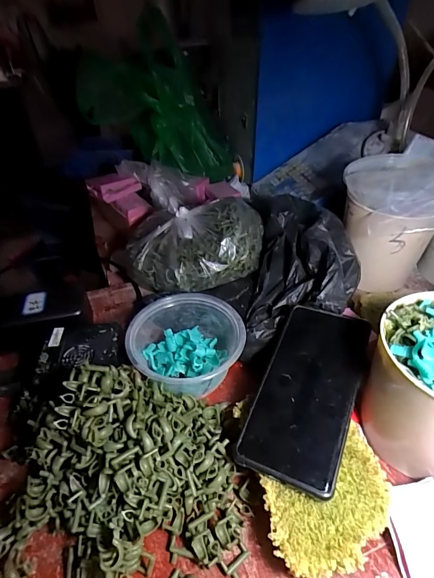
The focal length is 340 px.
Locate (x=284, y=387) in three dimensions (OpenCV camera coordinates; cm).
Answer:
(5.8, 8.5, 29.3)

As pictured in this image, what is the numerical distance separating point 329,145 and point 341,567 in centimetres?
60.8

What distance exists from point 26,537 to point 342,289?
1.139ft

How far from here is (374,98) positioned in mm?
673

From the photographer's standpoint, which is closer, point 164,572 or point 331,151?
point 164,572

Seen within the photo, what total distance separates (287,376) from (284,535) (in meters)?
0.12

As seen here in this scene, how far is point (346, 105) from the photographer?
676 mm

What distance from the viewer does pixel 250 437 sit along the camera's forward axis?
26.8 centimetres

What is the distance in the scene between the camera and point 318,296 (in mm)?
346

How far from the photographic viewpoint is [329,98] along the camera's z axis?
65.3cm

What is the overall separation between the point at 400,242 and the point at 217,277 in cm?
21.8

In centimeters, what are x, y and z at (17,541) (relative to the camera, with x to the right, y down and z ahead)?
(-15.0, 19.0, 24.9)

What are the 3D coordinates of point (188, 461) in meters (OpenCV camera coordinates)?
(-0.023, 0.138, 0.268)

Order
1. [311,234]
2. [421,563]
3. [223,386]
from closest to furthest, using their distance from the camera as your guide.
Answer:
[421,563], [223,386], [311,234]

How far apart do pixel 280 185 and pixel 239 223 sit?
25.9 cm

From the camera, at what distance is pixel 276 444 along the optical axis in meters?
0.26

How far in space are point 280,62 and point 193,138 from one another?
19.7cm

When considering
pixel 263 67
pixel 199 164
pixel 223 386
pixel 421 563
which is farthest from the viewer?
pixel 199 164

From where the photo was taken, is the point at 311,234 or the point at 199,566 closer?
the point at 199,566

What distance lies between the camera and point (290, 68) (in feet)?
1.82

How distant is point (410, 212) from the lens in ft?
1.23

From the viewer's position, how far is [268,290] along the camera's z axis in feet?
1.33

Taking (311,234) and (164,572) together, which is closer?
(164,572)
